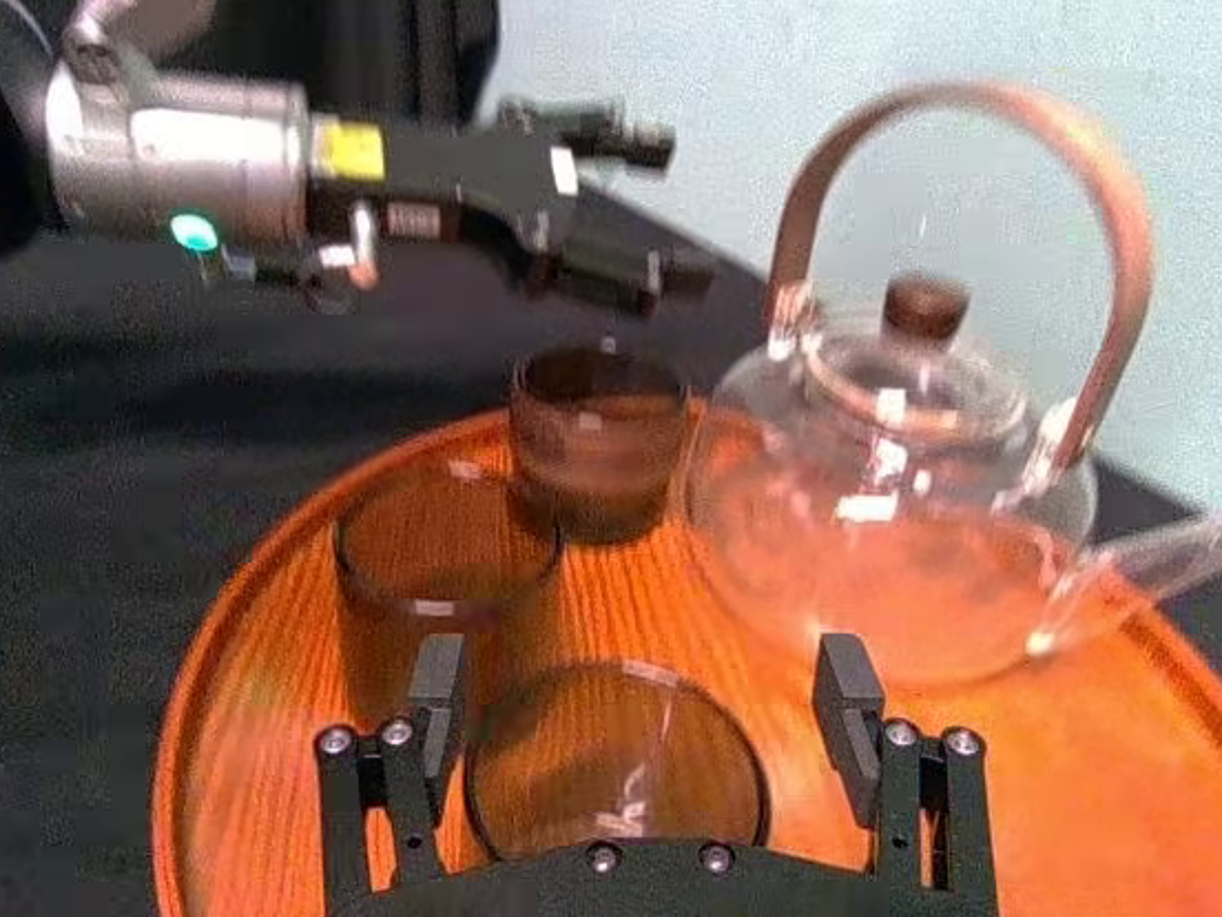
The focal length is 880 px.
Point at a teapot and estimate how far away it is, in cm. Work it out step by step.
Location: (884, 490)
Opposite edges: (844, 121), (1008, 666)
Size in the image = √((1008 − 844)² + (666 − 121)²) = 569 px
True size ≈ 18.8 cm
Depth = focal length × true size / size in the image = 880 × 18.8 / 569 = 29.1 cm
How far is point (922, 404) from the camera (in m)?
0.278
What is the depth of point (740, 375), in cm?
32.7
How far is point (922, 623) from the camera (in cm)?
27.7
